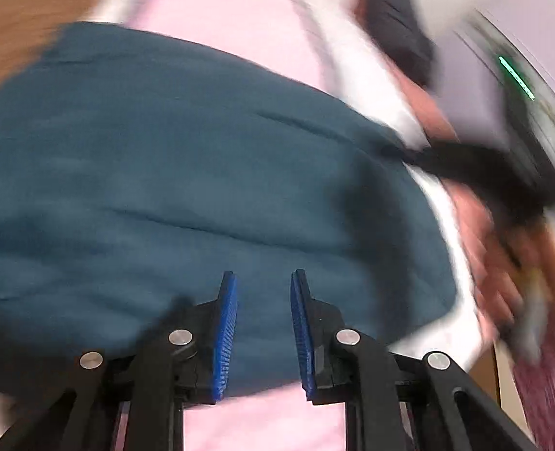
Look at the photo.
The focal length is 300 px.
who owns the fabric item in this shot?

Can't tell who owns it from the photo.

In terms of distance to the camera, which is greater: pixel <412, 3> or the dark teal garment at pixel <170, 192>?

pixel <412, 3>

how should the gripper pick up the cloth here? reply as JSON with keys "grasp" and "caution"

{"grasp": "pinch a fold or a free edge between the fingertips and lift slowly", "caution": "don't catch the material underneath, and keep clear of the other gripper and hand at the right"}

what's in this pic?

A wrist or gripper camera view of a dark teal piece of cloth lying on a pink and white surface, with black gripper fingers with blue inner edges at the bottom and a blurry hand holding a dark device at the right.

